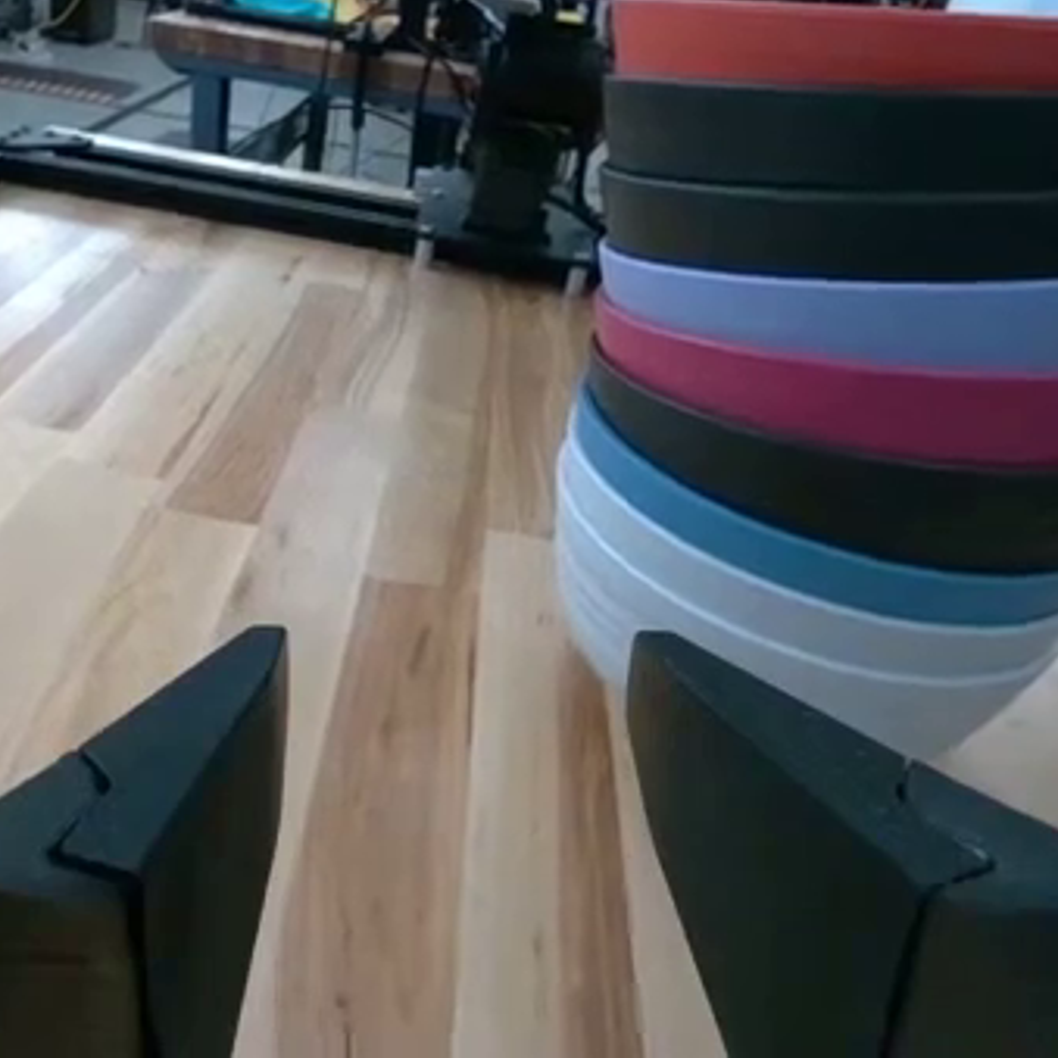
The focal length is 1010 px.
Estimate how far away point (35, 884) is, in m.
0.06
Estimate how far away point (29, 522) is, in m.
0.37
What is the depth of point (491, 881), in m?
0.26
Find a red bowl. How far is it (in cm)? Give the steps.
Location: (940, 48)
Edge pixels: (953, 92), (957, 15)
Span in pixels = sqrt((957 - 953)**2 + (92 - 15)**2) = 77 px
Physical span ~ 1.3 cm
Depth = focal length * physical span / span in pixels = 1010 * 1.3 / 77 = 17.1 cm
